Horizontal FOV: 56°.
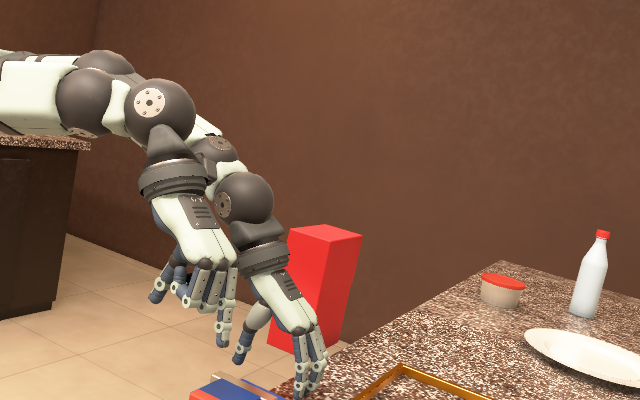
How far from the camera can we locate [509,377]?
972 millimetres

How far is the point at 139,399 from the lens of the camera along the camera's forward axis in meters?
2.378

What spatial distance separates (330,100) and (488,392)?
2.740m

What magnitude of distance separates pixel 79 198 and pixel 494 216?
9.945 ft

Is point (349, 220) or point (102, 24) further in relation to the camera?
point (102, 24)

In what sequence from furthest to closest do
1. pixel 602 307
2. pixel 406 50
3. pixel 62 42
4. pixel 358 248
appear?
pixel 62 42
pixel 406 50
pixel 602 307
pixel 358 248

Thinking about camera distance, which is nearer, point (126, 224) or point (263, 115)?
point (263, 115)

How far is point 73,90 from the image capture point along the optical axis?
1.872 ft

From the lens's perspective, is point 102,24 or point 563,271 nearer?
point 563,271

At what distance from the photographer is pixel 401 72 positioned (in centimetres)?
328.1

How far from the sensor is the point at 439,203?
10.494 ft

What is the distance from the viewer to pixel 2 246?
2.691 metres

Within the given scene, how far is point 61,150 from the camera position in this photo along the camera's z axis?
2.872 meters

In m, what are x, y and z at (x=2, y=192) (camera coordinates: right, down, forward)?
(-1.393, -0.033, 2.626)

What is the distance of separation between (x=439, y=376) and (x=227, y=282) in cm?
48.6

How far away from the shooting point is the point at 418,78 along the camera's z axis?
3.237m

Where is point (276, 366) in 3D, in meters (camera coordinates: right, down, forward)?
(-0.214, 0.821, 2.952)

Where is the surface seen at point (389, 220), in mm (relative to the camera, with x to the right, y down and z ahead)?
(387, 114, 3332)

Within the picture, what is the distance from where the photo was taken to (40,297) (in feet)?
9.759

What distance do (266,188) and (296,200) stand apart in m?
2.908

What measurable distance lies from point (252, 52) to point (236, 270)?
10.924 feet

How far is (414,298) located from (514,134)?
101.8cm

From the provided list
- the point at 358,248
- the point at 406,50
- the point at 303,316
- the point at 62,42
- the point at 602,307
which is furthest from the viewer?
the point at 62,42
